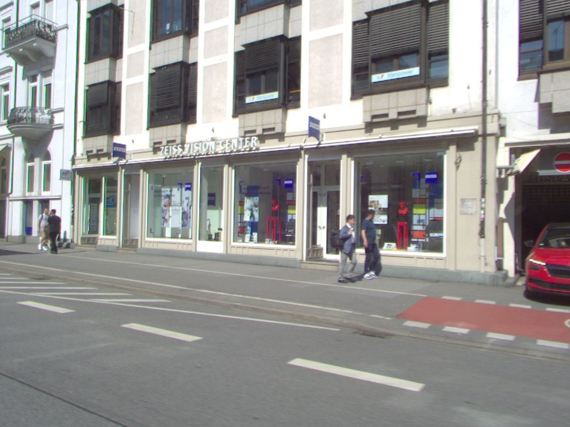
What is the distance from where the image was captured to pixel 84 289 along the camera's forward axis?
9623 millimetres

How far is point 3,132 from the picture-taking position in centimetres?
2428

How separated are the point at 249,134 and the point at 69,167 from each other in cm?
1104

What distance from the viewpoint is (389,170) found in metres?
17.1

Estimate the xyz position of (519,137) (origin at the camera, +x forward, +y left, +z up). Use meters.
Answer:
(10.74, -5.88, 1.83)

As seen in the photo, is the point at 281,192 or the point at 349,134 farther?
the point at 281,192

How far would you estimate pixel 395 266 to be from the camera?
11684 mm

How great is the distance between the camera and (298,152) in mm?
13444

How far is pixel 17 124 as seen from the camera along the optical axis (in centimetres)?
2089

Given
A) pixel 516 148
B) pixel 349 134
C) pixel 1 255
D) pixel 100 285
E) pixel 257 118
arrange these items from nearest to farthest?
pixel 100 285, pixel 516 148, pixel 349 134, pixel 257 118, pixel 1 255

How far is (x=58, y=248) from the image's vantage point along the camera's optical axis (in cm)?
1703

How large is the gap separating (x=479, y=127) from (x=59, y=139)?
62.6ft

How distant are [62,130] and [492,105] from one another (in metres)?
19.1

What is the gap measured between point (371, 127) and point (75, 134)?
14901 mm

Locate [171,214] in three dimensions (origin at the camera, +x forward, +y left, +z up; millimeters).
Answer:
(18236, 4831, -29)

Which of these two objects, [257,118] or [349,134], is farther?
[257,118]

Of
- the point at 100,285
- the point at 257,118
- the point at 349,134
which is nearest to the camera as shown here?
the point at 100,285

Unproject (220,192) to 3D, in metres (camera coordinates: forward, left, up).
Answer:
(16.84, 2.53, 0.79)

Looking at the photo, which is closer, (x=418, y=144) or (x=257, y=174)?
(x=418, y=144)

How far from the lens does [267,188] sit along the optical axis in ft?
56.3

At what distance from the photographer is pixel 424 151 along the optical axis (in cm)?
1154

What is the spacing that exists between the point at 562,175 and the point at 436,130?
3204 mm

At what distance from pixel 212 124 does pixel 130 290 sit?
25.3ft
